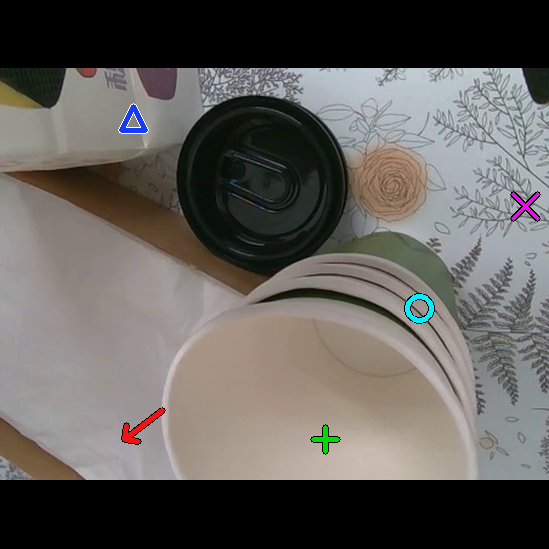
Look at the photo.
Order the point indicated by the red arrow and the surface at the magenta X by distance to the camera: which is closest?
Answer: the surface at the magenta X
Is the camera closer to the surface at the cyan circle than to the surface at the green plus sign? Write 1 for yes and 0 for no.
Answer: 1
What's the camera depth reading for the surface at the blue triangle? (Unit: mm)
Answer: approximately 229 mm
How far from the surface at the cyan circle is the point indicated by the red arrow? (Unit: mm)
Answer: approximately 252 mm
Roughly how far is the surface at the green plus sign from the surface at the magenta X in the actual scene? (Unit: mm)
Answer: approximately 150 mm
